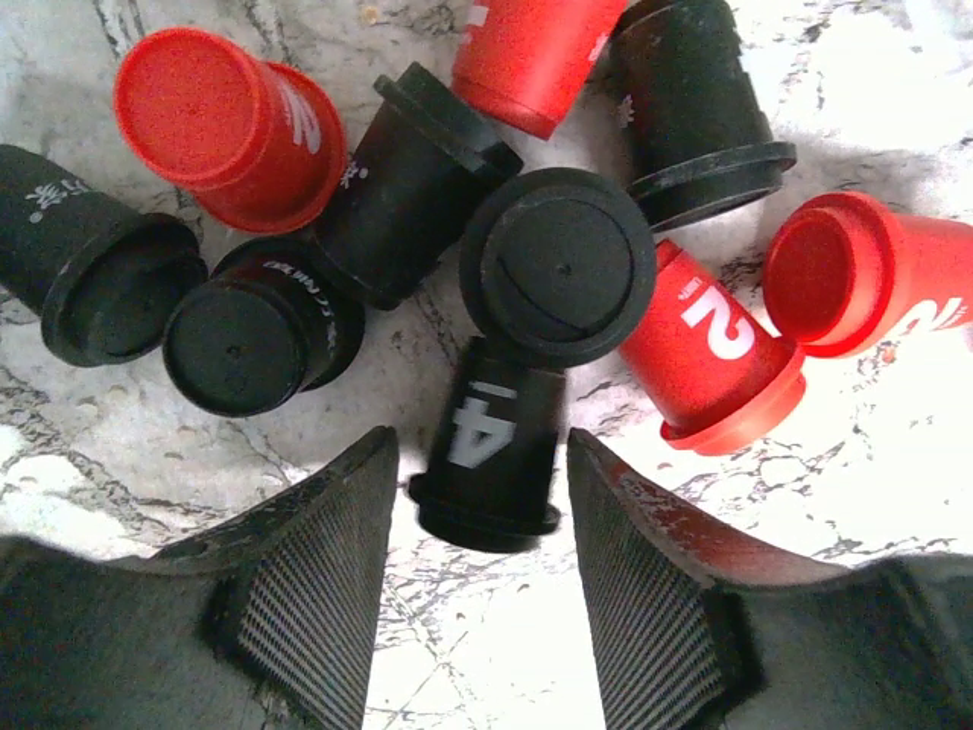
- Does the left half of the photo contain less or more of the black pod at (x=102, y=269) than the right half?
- More.
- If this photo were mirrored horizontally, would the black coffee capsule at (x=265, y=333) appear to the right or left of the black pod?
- Left.
